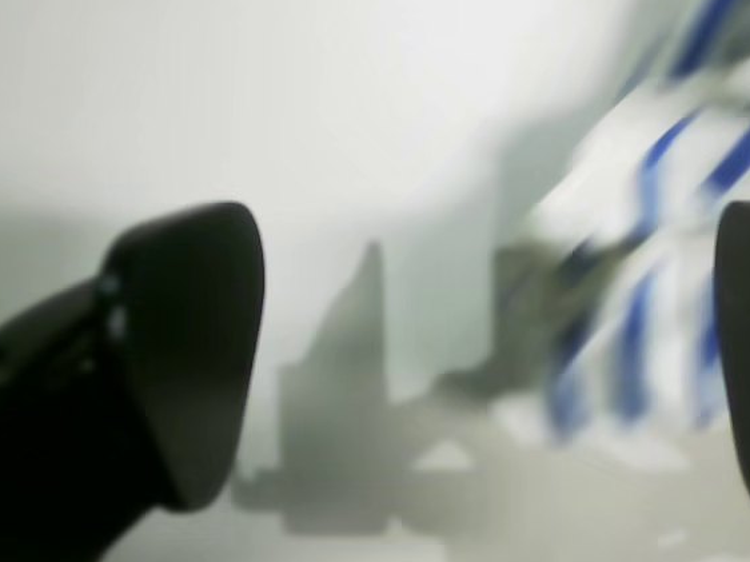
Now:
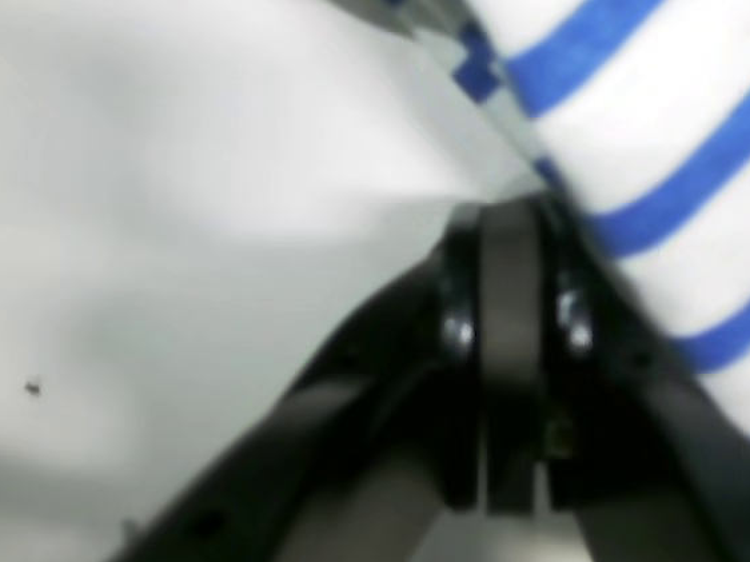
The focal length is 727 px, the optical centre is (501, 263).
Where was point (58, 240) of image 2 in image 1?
[504, 505]
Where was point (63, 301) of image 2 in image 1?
[509, 539]
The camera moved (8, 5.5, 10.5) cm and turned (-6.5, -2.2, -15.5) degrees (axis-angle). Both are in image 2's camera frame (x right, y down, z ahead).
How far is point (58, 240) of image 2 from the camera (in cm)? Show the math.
Match in image 1: (504, 505)
Lens distortion: small
Without the rotation = (504, 505) rotated by (6.5, 2.2, 15.5) degrees = (479, 413)
Parallax in x = 479 − 58 = 421 px
Pixels from centre = 479 − 501 = -22 px
Depth = (focal length × move right − pixels from centre × move ahead) / parallax = (727 × 8 − (-22) × 10.5) / 421 = (5816 − (-231)) / 421 = 6047 / 421 = 14.4 cm
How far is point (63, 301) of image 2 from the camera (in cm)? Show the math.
Match in image 1: (509, 539)
Lens distortion: small
Without the rotation = (509, 539) rotated by (6.5, 2.2, 15.5) degrees = (475, 445)
Parallax in x = 475 − 63 = 412 px
Pixels from centre = 475 − 501 = -26 px
Depth = (focal length × move right − pixels from centre × move ahead) / parallax = (727 × 8 − (-26) × 10.5) / 412 = (5816 − (-273)) / 412 = 6089 / 412 = 14.8 cm
